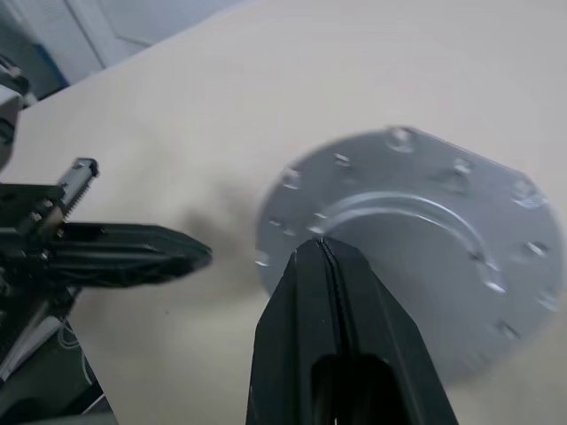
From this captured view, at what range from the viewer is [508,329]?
95 millimetres

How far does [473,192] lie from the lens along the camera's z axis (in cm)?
9.4

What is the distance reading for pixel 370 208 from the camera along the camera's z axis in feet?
0.336

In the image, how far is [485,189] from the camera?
3.68 inches

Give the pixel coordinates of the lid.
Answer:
(417, 239)

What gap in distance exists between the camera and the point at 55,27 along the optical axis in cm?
107.3

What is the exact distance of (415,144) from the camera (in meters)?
0.097

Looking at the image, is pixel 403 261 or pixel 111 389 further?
pixel 111 389

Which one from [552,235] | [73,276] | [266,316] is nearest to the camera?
[266,316]

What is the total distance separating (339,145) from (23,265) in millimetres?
139

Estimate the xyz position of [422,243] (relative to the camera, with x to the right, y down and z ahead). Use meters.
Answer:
(0.040, 0.009, 0.098)

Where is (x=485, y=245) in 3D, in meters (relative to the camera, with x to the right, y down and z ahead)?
(0.056, 0.009, 0.094)

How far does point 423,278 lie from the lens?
0.098 metres

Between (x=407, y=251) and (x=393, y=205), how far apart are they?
0.044 feet

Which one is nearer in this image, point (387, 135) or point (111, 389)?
point (387, 135)

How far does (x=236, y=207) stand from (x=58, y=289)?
11.8 cm

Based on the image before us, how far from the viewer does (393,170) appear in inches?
3.94

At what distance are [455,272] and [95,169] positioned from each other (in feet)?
0.587
